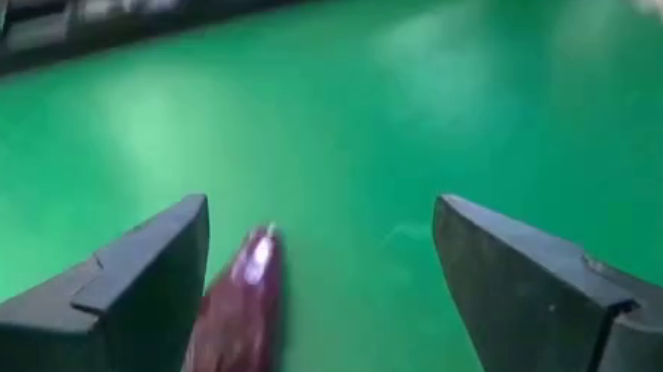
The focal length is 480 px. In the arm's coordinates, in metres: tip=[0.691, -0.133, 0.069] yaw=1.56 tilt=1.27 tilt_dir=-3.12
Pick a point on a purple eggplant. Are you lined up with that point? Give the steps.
Purple eggplant: at (235, 337)
Going straight down, the gripper lands at: (330, 339)
Error right in the image ≈ -0.024 m
Error up in the image ≈ -0.008 m
Image right, in the arm's axes = (cos(yaw), sin(yaw)) = (cos(1.56), sin(1.56)) = (0.011, 1.000)
Image up, in the arm's axes = (-sin(yaw), cos(yaw)) = (-1.000, 0.011)
Move = error right · image right + error up · image up = -0.024 · (0.011, 1.000) + (-0.008) · (-1.000, 0.011) = (0.008, -0.024) m
New position = tip + move = (0.691, -0.133) + (0.008, -0.024) = (0.699, -0.157) m
Distance to move = √(0.008² + (-0.024)²) = 0.025 m
Lined up (within 0.02 m)? 0.025 ≥ 0.02, so no
